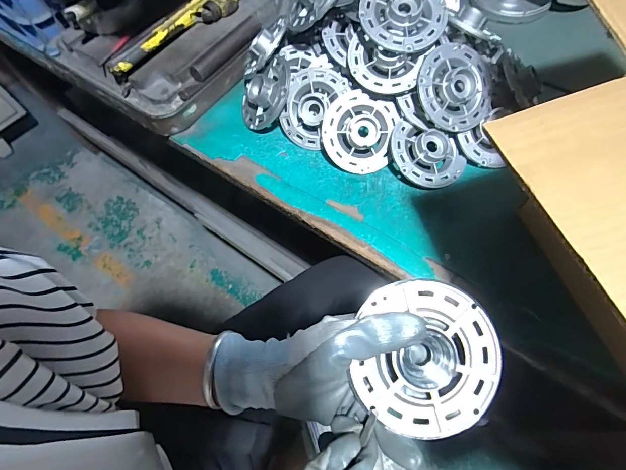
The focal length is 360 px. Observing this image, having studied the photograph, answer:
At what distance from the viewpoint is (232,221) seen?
1.054 metres

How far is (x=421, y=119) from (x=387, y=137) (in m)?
0.051

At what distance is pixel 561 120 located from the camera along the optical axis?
0.264 meters

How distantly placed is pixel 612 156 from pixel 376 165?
29.3 centimetres

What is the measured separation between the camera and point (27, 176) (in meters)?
1.443

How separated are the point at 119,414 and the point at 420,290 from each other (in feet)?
0.794

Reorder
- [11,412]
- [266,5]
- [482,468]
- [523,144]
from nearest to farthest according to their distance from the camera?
[11,412], [523,144], [266,5], [482,468]

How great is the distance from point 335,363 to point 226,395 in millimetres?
90

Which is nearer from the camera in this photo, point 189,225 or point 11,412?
point 11,412

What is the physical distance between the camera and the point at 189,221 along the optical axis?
131.4 cm

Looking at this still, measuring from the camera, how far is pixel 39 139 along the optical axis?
5.087 ft

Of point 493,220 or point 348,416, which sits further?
point 493,220

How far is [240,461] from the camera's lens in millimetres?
404

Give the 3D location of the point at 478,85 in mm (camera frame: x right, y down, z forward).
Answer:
(216, -196, 471)

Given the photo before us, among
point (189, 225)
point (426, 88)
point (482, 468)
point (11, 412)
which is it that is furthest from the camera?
point (189, 225)

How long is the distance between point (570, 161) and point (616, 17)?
15.0cm

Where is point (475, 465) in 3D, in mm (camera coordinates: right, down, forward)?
(424, 600, 938)

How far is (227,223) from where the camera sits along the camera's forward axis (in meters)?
1.054

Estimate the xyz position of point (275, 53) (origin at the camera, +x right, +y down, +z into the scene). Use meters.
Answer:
(-0.056, -0.274, 0.542)

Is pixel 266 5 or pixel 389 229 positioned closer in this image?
pixel 389 229

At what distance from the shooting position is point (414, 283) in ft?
0.882

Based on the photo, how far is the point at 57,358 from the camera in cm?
23.3

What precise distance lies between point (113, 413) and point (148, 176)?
101.8cm
